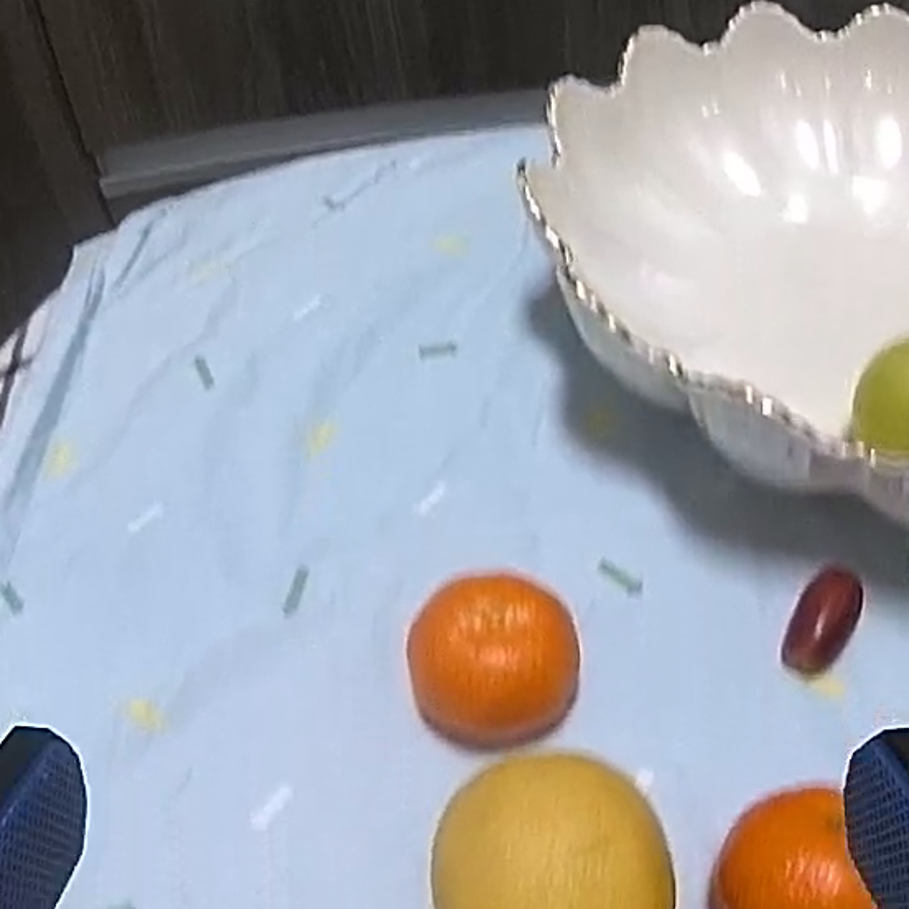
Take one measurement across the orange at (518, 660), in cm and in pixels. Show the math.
Real span ≈ 4.4 cm
Edges: (407, 660), (580, 660)
Span in pixels = 580 − 407 = 173 px
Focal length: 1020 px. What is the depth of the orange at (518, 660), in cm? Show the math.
Distance = focal length × real span ÷ span in pixels = 1020 × 4.4 ÷ 173 = 25.9 cm
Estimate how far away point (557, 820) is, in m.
0.20
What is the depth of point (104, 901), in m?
0.24
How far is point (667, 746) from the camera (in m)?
0.26
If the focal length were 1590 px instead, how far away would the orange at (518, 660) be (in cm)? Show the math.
Distance = focal length × real span ÷ span in pixels = 1590 × 4.4 ÷ 173 = 40.4 cm
